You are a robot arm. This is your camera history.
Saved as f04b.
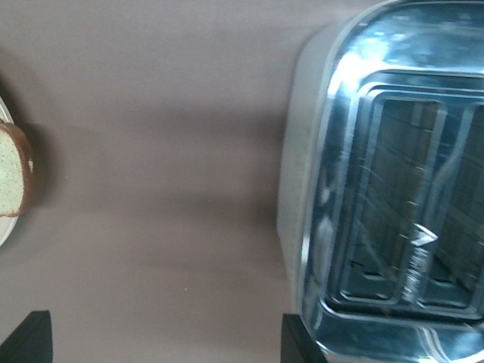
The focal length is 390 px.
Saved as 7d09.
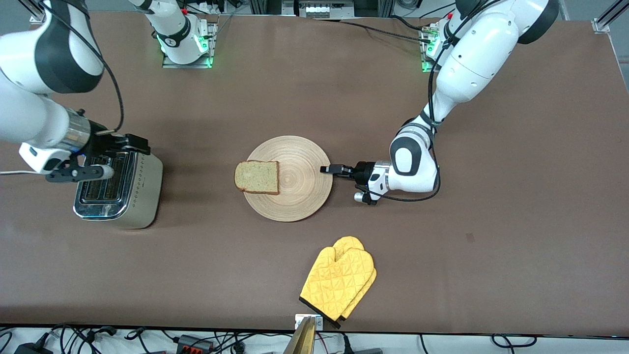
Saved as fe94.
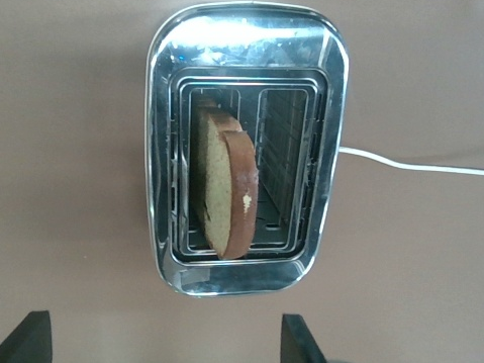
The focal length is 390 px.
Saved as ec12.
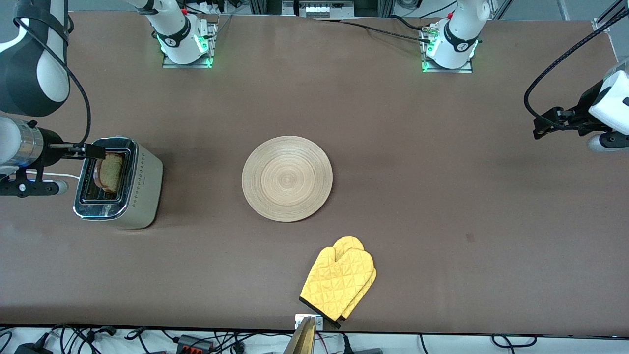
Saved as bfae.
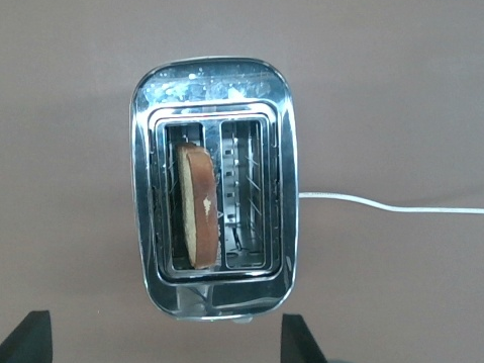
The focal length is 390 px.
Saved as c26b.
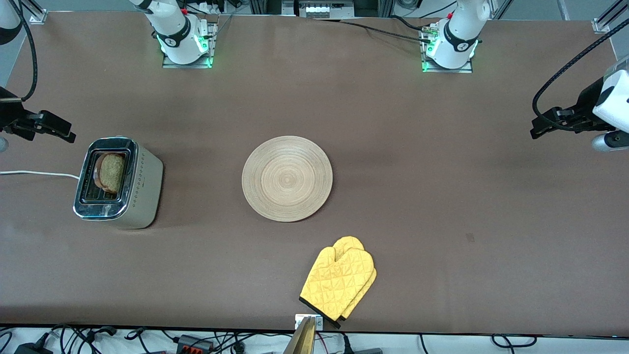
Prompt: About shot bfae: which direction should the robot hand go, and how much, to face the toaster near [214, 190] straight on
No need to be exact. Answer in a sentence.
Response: Centering the claw on the toaster near [214, 190] means moving it 27 millimeters to the right and 34 millimeters up.

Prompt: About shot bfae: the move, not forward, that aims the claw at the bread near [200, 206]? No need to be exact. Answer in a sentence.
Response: The end effector points straight at the bread near [200, 206] after shifting 15 millimeters to the right and 22 millimeters up.

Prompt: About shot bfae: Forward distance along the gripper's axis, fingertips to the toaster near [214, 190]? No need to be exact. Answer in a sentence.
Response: Measured along the approach axis, the fingertips are short of the toaster near [214, 190] by 154 millimeters.

